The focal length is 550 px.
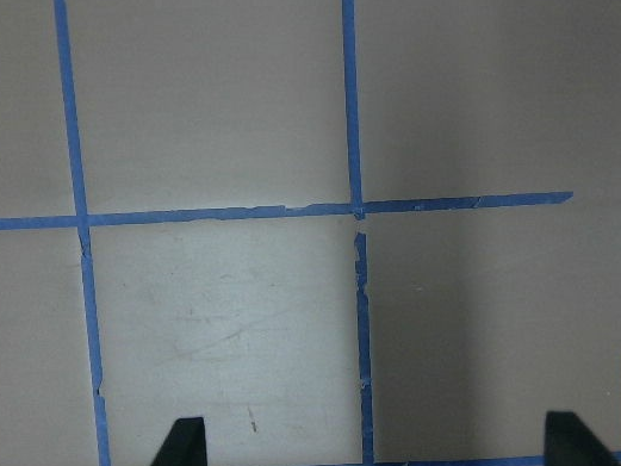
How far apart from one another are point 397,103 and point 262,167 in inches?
4.99

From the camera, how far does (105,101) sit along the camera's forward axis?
47.1cm

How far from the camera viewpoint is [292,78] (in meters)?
0.462

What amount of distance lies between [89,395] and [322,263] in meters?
0.242

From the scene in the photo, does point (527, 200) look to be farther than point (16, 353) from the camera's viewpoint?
No

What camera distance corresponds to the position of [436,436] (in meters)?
0.500

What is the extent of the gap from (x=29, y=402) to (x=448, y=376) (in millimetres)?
379

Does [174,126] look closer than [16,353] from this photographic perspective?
Yes

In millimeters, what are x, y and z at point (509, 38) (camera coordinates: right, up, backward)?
(166, 162, -451)

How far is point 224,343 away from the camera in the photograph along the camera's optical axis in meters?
0.495

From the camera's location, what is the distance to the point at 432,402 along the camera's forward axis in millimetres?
496

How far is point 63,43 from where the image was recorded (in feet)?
1.528

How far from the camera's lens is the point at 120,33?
1.518 ft

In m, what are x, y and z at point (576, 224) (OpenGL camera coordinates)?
(0.230, 0.007, -0.470)

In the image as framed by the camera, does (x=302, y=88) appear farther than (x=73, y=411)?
No

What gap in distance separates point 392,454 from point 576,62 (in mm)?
379

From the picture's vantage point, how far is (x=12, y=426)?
1.683ft

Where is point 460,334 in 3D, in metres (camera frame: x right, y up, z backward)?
(0.133, -0.090, -0.486)

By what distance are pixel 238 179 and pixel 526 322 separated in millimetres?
282

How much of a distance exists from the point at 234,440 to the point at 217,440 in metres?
0.015

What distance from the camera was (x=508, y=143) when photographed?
1.518 ft
